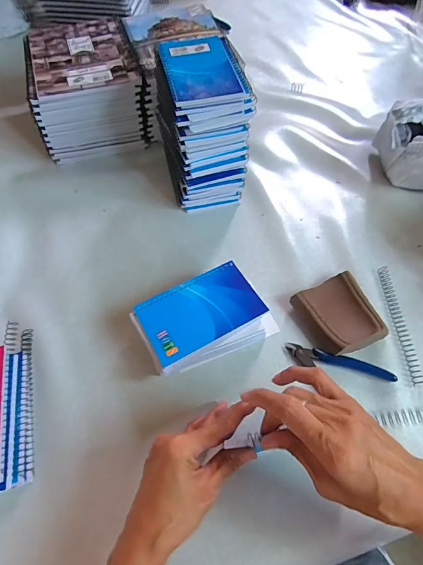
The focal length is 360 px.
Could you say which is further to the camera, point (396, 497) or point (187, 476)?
point (187, 476)

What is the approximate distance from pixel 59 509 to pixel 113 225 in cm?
35.3

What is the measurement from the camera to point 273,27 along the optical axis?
0.84 meters

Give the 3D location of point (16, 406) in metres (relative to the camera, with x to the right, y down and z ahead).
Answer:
(-0.200, 0.127, 0.370)

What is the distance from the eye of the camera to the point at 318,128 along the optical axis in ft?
2.08

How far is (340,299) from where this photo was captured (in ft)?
1.44

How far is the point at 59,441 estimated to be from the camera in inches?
14.54

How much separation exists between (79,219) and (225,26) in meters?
0.62

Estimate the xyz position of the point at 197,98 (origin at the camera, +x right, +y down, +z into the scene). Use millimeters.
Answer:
(-16, -207, 406)

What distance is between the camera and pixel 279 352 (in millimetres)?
419

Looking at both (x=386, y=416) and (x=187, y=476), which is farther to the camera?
(x=386, y=416)

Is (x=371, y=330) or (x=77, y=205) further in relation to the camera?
(x=77, y=205)

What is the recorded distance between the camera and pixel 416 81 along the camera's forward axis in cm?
72.7

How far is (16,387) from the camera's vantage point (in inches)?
14.91

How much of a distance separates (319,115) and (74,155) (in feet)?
1.43

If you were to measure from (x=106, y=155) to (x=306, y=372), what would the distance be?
50.4 centimetres

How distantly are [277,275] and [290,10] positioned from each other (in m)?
0.78

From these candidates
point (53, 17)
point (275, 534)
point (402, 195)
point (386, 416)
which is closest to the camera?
point (275, 534)

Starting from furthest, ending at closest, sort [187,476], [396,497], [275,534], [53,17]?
[53,17]
[275,534]
[187,476]
[396,497]

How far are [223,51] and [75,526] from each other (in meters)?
0.55

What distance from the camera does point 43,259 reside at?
501 mm

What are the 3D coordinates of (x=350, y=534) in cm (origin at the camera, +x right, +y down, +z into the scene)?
(12.8, 23.1, 33.0)

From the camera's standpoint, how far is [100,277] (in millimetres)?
484
